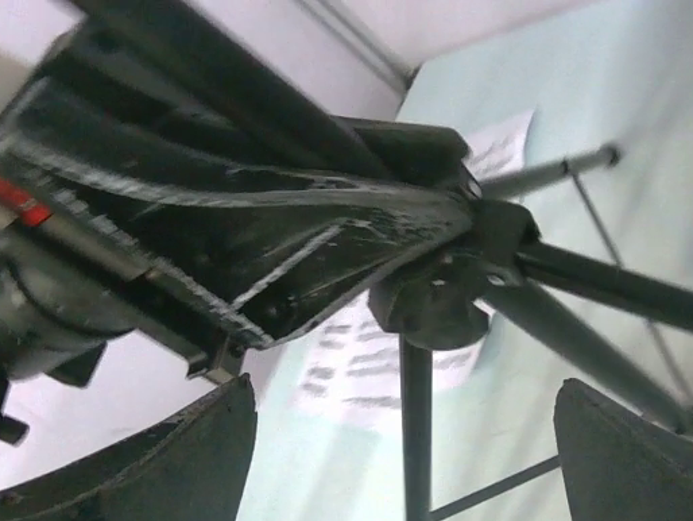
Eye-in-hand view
Determine the left-right offset of the tripod leg at 419,392 from the fingertips. Report lengths in millimetres. Answer in a sentence. Seen from the wrist camera, the tripod leg at 419,392 is offset from the fingertips by 5 millimeters right.
what's the forward distance to the tripod leg at 419,392 from the fingertips along the gripper's axis
Report lengths in millimetres. Answer in a sentence. Ignoring sideways offset, the tripod leg at 419,392 is ahead of the fingertips along the gripper's pointing direction by 41 millimeters.
